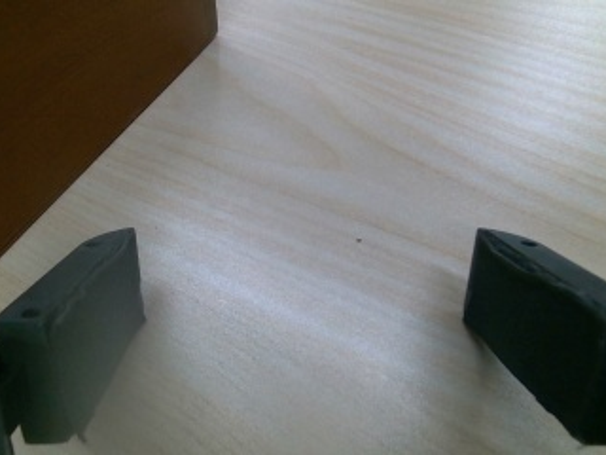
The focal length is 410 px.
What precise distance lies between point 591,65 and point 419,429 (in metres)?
0.149

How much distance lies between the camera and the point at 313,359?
0.338 ft

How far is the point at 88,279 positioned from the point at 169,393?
42 mm

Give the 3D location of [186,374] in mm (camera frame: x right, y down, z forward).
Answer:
(-29, 36, 99)

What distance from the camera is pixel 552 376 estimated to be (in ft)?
0.241

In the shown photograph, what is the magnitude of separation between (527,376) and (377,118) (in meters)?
0.092

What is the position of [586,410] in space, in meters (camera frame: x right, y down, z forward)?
(0.044, 0.028, 0.068)

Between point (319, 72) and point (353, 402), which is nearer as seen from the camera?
point (353, 402)

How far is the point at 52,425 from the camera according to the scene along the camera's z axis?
61 mm

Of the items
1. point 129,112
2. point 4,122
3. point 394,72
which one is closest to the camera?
point 4,122

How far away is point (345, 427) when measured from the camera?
0.096 m

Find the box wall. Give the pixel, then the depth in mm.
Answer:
[10,143], 99 mm

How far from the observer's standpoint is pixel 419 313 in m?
0.111

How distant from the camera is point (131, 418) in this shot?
9.3 centimetres

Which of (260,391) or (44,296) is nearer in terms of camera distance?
(44,296)

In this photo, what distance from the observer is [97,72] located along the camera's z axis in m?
0.115

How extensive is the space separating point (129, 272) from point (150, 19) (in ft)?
0.282

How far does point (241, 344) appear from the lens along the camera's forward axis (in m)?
0.103
